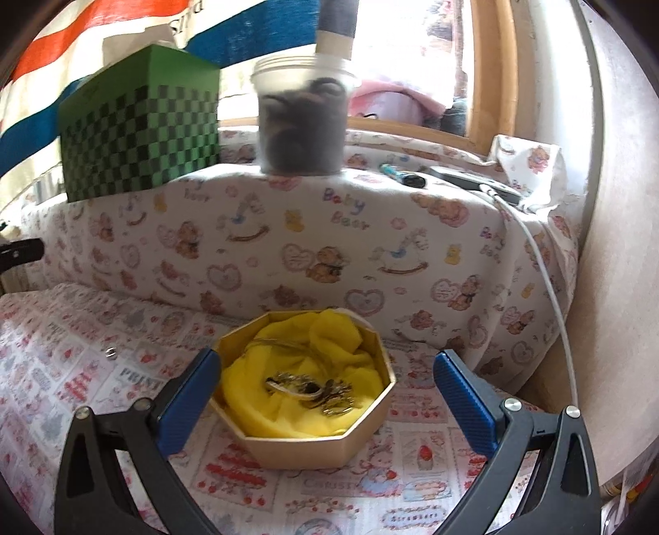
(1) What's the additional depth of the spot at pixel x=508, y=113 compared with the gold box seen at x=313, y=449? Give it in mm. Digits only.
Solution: 112
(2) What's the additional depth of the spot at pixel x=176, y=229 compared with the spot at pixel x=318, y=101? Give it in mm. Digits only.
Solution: 42
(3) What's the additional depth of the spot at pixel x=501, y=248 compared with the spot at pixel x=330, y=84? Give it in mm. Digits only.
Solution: 25
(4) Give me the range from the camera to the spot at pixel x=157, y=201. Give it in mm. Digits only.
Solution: 189
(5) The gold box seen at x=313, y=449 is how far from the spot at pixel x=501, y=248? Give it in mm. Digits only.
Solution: 206
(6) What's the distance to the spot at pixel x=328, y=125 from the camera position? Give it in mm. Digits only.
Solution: 178
